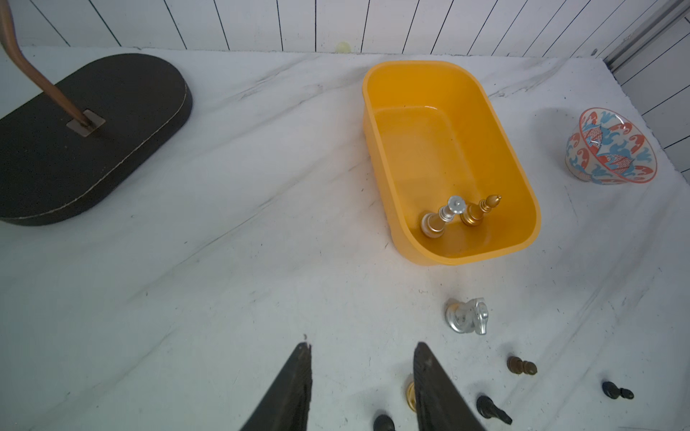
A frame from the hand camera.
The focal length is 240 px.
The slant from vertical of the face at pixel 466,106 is 6°.
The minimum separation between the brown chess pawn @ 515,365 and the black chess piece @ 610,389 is 11 centimeters.
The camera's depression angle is 67°.
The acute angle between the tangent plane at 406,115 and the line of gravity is 87°.
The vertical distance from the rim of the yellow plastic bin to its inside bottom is 6 centimeters.
